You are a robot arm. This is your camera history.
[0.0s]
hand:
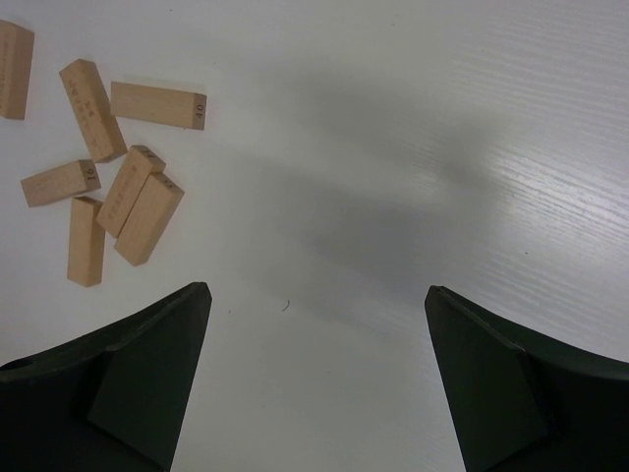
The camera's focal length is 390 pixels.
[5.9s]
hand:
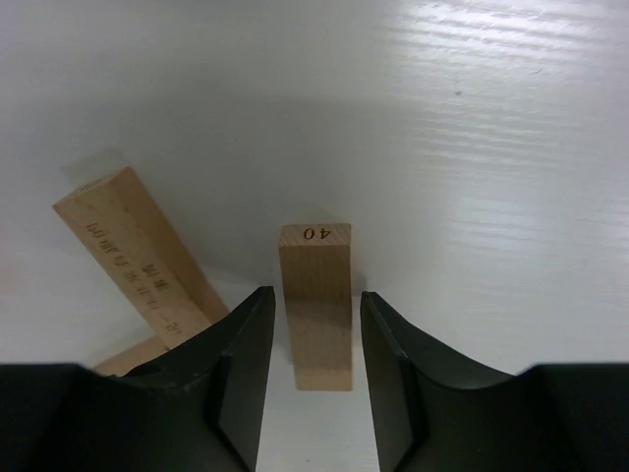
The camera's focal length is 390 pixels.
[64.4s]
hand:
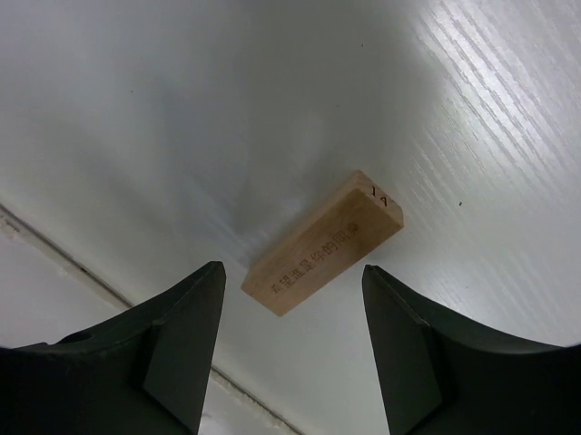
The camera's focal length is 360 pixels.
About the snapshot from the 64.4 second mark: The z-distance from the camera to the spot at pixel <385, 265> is 15.7 cm.
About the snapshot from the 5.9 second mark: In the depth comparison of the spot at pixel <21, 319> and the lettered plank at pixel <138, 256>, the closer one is the lettered plank at pixel <138, 256>.
